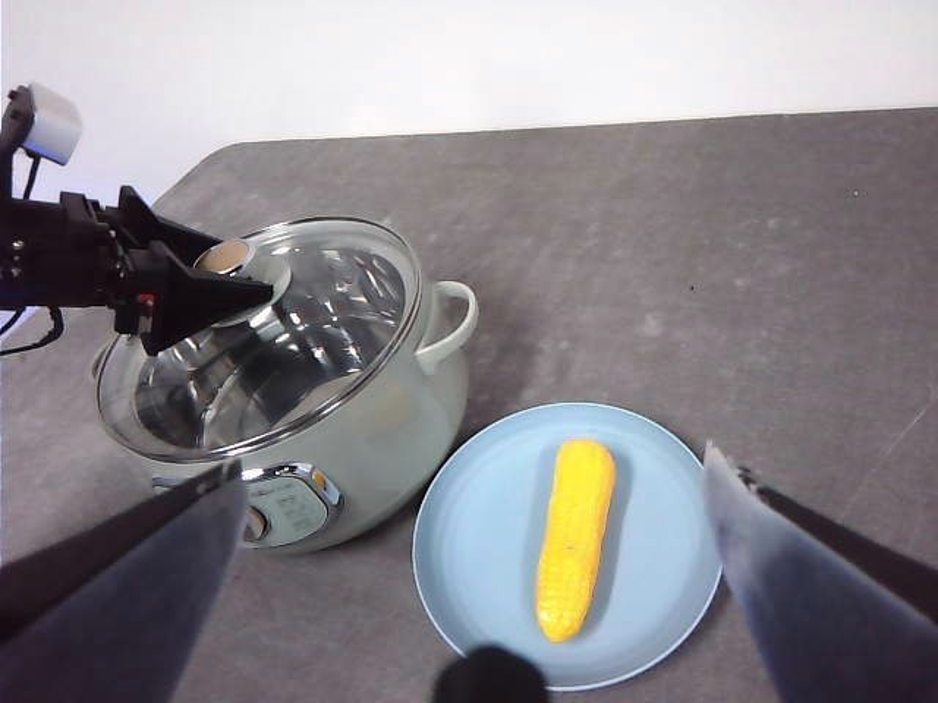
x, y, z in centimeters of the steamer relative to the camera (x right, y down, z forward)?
(-5.3, 3.1, 42.1)
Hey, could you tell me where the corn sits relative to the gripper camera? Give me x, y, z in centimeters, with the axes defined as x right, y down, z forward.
(5.7, 11.3, 40.2)
